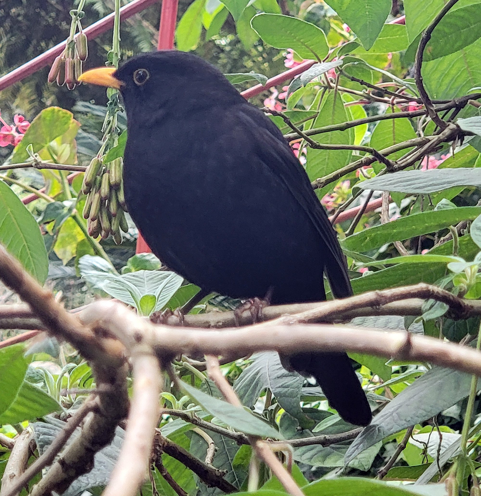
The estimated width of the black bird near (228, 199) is 10.3 cm.
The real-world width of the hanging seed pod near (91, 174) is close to 0.7 cm.
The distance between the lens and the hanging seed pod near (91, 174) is 52.1 cm.
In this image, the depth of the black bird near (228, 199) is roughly 52.6 cm.
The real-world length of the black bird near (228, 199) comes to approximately 26.2 cm.
